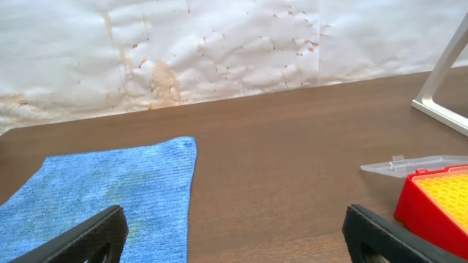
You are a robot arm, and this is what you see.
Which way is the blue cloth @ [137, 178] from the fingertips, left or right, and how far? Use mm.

165 millimeters to the left

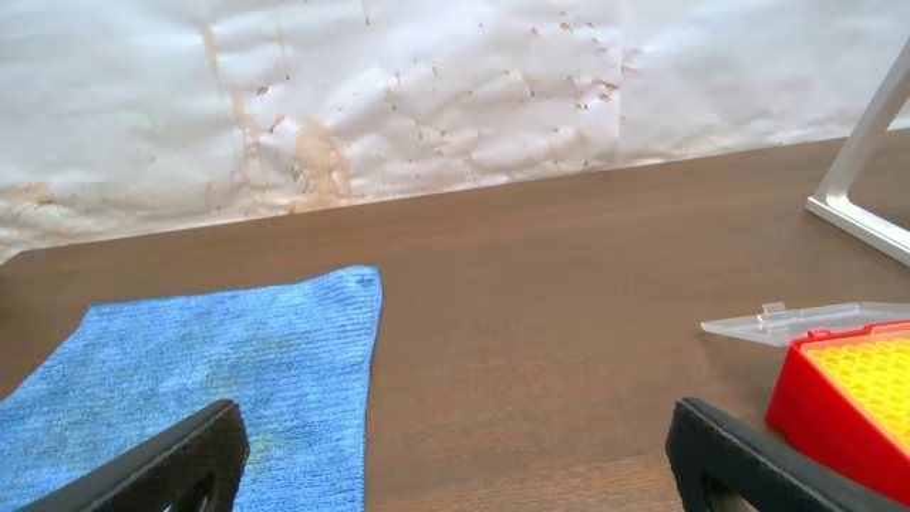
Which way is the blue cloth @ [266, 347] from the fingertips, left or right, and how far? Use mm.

165 millimeters to the left

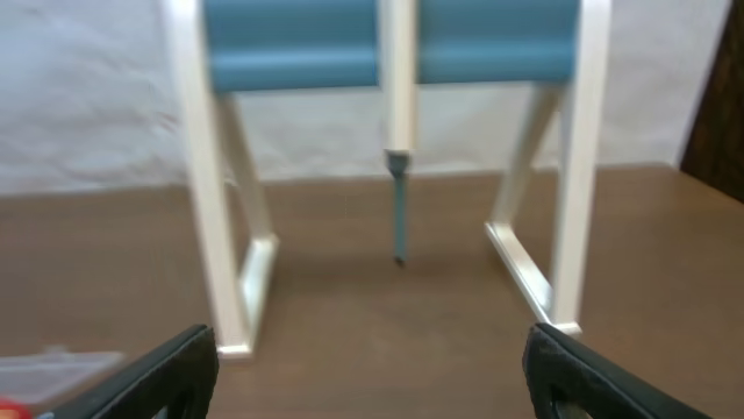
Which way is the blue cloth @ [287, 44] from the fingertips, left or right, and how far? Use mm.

61 millimeters to the left

